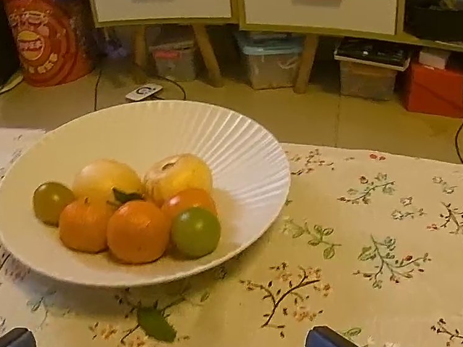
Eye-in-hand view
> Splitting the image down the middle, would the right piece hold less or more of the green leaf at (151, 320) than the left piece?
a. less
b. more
a.
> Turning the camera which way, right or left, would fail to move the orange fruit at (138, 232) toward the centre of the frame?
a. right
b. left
a.
